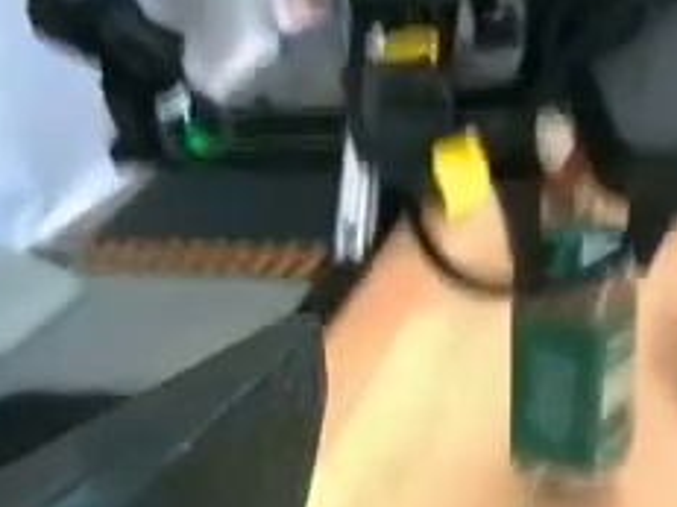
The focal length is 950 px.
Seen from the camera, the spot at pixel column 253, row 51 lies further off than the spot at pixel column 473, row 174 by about 3.213 m.
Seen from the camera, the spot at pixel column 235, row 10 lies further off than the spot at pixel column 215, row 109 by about 2.619 m.
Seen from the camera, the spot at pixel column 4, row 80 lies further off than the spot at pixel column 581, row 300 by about 2.351 m.
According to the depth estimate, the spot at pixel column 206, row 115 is 0.821 m from the camera.
